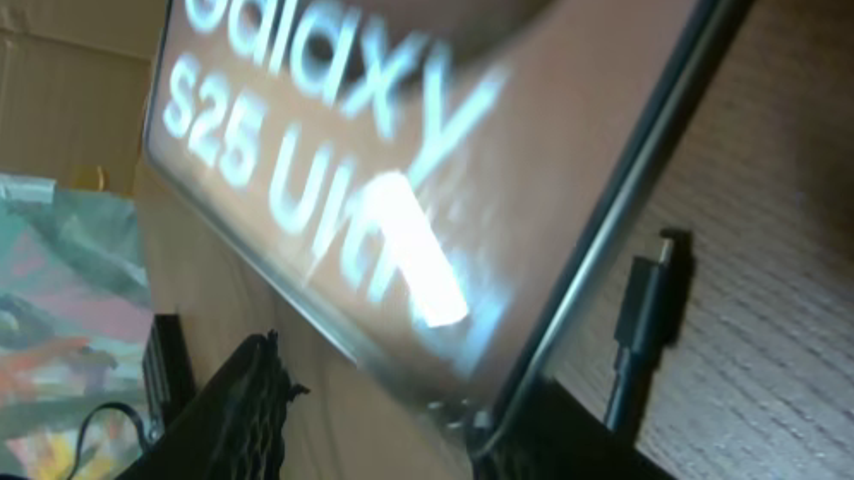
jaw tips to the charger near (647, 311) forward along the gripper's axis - 4 cm.
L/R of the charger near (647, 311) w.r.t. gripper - Right.
